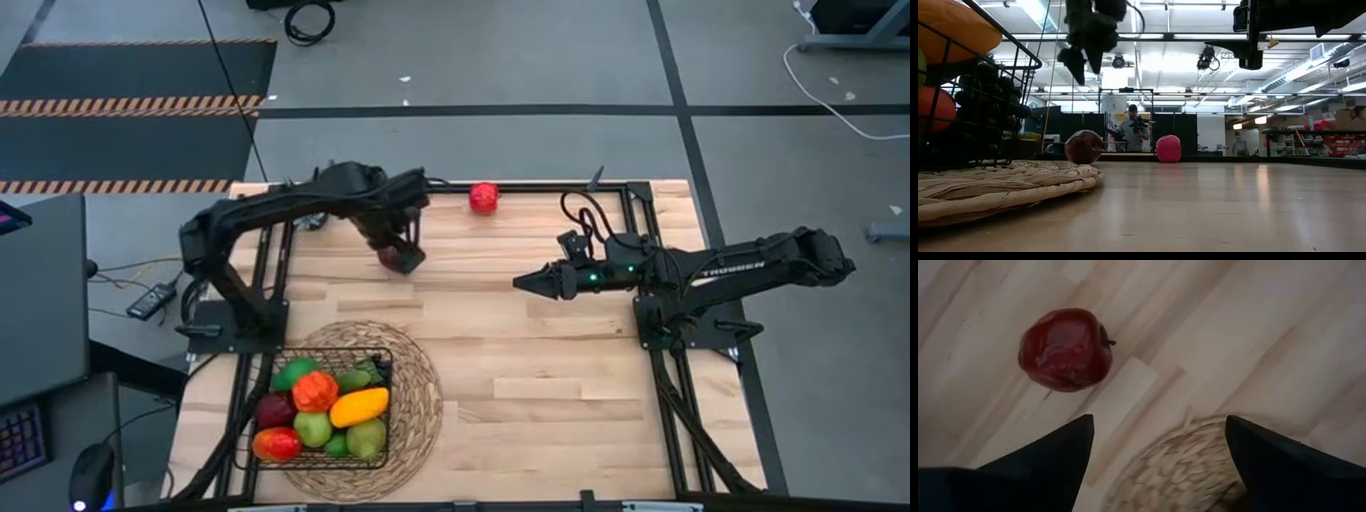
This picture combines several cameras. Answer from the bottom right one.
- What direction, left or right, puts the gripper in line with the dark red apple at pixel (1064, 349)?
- The answer is left.
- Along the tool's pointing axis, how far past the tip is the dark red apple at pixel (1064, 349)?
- About 0.096 m.
